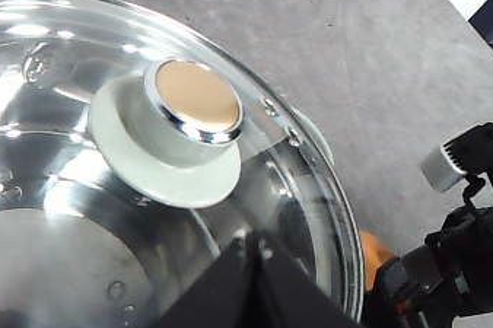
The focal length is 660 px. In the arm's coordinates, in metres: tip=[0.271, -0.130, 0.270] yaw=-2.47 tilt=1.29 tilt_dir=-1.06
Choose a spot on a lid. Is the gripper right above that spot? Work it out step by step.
Lid: at (48, 152)
Where the gripper would land: below the image
Gap right in the image ≈ -0.031 m
Gap up in the image ≈ 0.182 m
Image right, in the arm's axes = (cos(yaw), sin(yaw)) = (cos(-2.47), sin(-2.47)) = (-0.783, -0.622)
Image up, in the arm's axes = (-sin(yaw), cos(yaw)) = (0.622, -0.783)
Move = gap right * image right + gap up * image up = -0.031 * (-0.783, -0.622) + 0.182 * (0.622, -0.783) = (0.137, -0.123) m
New position = tip + move = (0.271, -0.130) + (0.137, -0.123) = (0.408, -0.253) m
Distance to move = sqrt(0.137^2 + (-0.123)^2) = 0.184 m
Lined up (within 0.02 m)? 0.184 >= 0.02, so no
